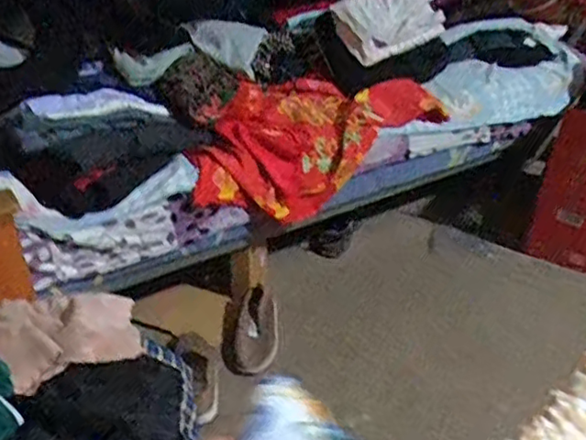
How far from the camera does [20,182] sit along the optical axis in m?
1.032

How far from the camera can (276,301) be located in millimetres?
1452

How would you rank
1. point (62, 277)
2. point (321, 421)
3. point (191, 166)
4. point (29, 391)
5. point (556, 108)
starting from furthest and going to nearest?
point (556, 108) > point (191, 166) > point (62, 277) > point (29, 391) > point (321, 421)

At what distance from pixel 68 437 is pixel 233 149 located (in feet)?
2.328

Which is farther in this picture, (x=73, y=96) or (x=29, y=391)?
(x=73, y=96)

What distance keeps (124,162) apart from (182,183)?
0.387 feet

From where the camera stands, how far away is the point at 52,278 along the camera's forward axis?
1.082 metres

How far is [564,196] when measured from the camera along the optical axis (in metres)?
1.853

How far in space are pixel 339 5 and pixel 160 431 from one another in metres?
1.074

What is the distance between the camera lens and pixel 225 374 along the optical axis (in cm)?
127.5

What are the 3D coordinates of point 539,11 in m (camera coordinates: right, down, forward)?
(0.635, -0.537, 1.616)

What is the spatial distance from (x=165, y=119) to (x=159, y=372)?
24.07 inches

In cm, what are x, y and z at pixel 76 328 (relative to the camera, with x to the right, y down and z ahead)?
(-25.3, 12.7, 72.5)

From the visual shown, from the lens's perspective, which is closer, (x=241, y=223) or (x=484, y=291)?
(x=241, y=223)

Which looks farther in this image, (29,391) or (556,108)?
(556,108)

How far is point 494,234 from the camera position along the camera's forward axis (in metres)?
1.886

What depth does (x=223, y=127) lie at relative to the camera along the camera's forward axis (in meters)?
1.236

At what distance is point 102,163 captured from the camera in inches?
42.88

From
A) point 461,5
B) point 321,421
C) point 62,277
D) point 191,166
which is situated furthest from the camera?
point 461,5

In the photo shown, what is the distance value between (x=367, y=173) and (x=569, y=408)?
0.856m

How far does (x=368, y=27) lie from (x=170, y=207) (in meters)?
0.630

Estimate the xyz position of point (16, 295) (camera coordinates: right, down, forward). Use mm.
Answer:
(-368, 101, 827)

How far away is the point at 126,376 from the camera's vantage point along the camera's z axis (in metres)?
0.686
